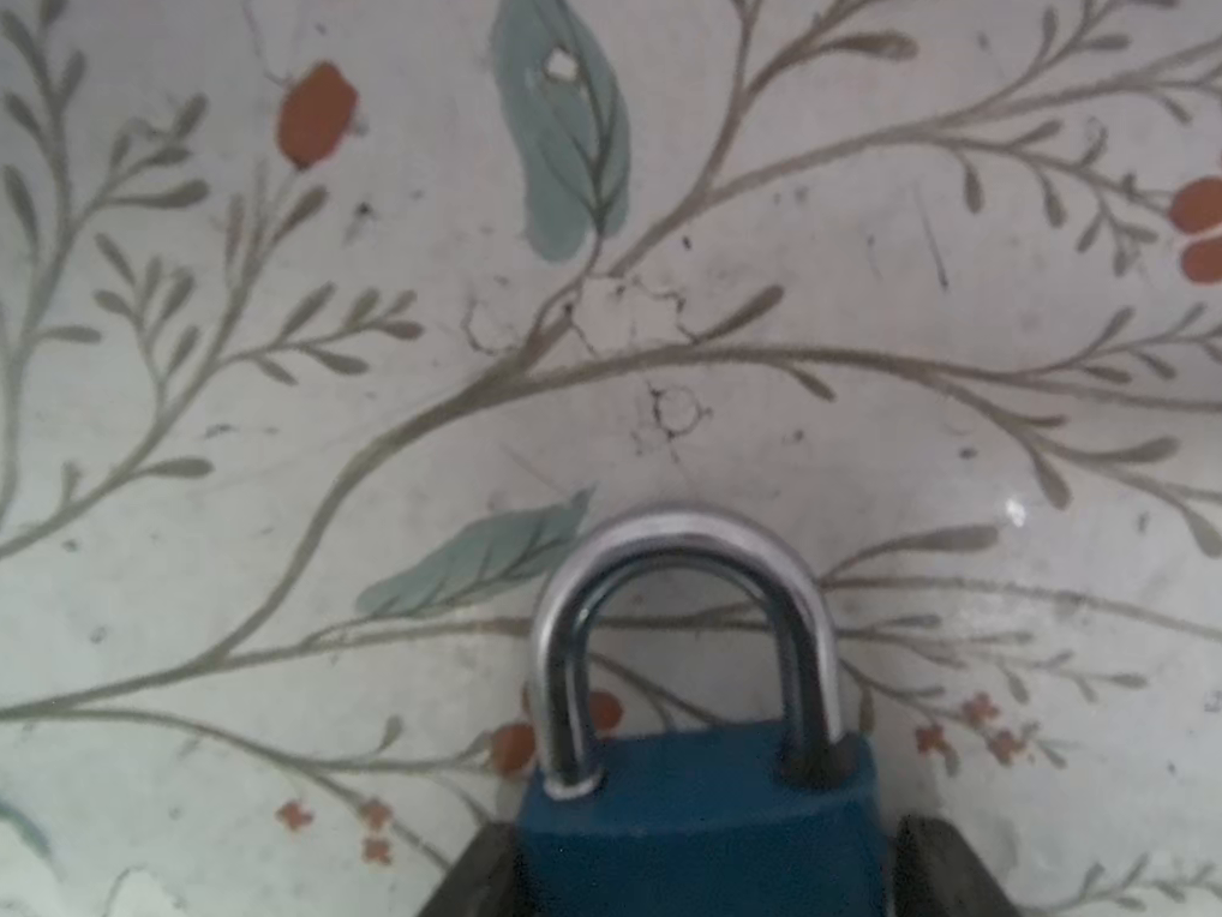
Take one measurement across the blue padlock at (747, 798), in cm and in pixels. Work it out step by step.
True size: about 3.6 cm
Edges: (520, 833), (874, 779)
Size in pixels = sqrt((874 - 520)^2 + (833 - 779)^2) = 358 px
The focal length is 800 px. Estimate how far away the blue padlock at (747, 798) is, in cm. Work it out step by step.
Depth = focal length * true size / size in pixels = 800 * 3.6 / 358 = 8.0 cm
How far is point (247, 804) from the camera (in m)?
0.096
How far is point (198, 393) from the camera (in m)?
0.085
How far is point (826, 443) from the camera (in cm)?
8.5
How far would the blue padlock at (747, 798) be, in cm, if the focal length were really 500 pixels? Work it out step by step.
Depth = focal length * true size / size in pixels = 500 * 3.6 / 358 = 5.0 cm
